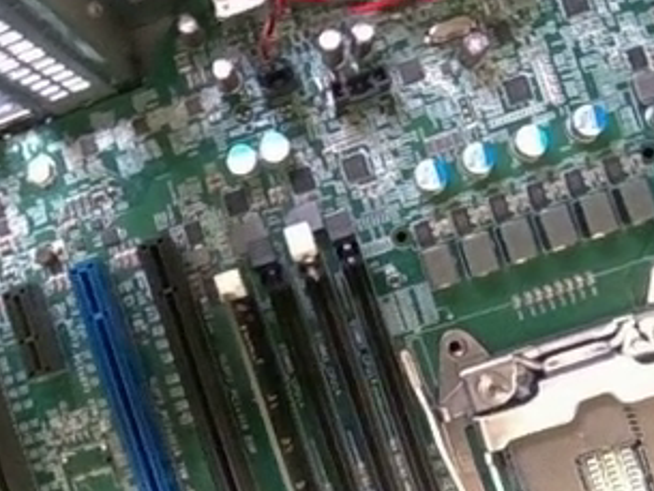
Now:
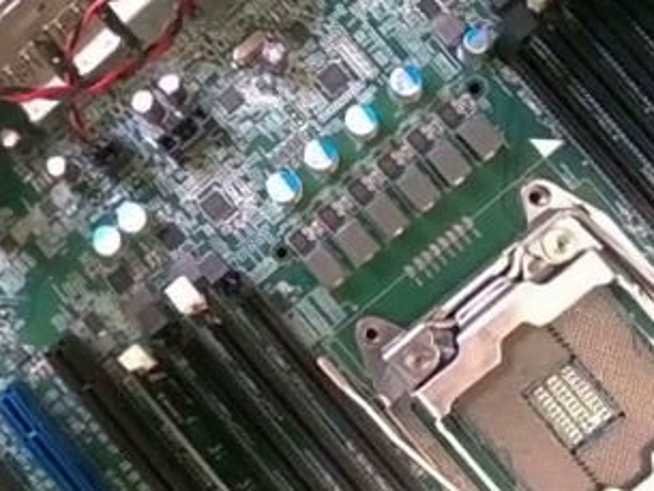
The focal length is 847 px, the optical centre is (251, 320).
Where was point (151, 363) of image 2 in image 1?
[242, 293]
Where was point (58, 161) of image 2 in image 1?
[225, 65]
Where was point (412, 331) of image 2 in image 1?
[497, 359]
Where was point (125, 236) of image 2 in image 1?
[260, 163]
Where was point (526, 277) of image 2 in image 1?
[626, 351]
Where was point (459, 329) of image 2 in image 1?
[544, 374]
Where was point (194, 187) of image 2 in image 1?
[341, 141]
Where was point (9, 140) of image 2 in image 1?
[186, 26]
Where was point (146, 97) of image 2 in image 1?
[335, 38]
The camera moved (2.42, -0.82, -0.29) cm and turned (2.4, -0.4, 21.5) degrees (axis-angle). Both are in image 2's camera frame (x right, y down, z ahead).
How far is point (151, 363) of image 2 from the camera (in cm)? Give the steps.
In image 1: (242, 293)
Lens distortion: small
Without the rotation = (242, 293) rotated by (-2.4, 0.4, -21.5) degrees = (245, 332)
Shift in x = 245 − 151 = 94 px
Pixels from centre = 245 − 251 = -6 px
Depth = (focal length × move right − pixels from centre × move ahead) / shift = (847 × 2.42 − (-6) × (-0.29)) / 94 = (2049.74 − 1.74) / 94 = 2048 / 94 = 21.8 cm
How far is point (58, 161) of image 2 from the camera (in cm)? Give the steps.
In image 1: (225, 65)
Lens distortion: small
Without the rotation = (225, 65) rotated by (-2.4, 0.4, -21.5) degrees = (147, 128)
Shift in x = 147 − 58 = 89 px
Pixels from centre = 147 − 251 = -104 px
Depth = (focal length × move right − pixels from centre × move ahead) / shift = (847 × 2.42 − (-104) × (-0.29)) / 89 = (2049.74 − 30.16) / 89 = 2019.58 / 89 = 22.7 cm
